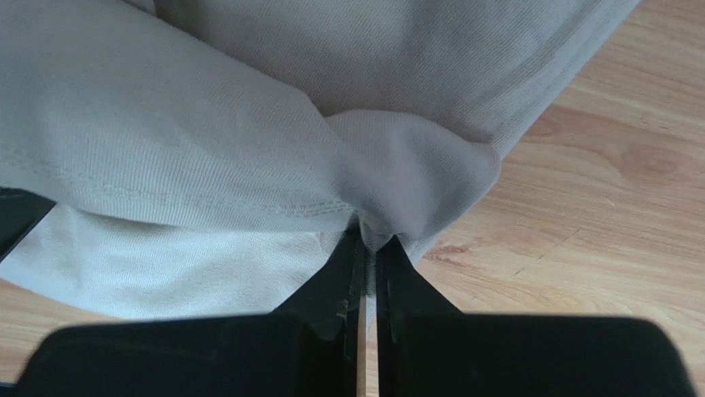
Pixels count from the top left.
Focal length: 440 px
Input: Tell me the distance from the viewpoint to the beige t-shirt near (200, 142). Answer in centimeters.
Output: 9.9
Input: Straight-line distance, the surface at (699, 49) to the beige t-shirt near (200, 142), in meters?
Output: 0.125
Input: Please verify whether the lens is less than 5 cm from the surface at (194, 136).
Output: No
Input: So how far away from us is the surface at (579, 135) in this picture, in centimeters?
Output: 12.6
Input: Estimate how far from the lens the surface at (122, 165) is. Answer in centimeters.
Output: 10.0
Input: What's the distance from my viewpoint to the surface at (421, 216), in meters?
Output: 0.122
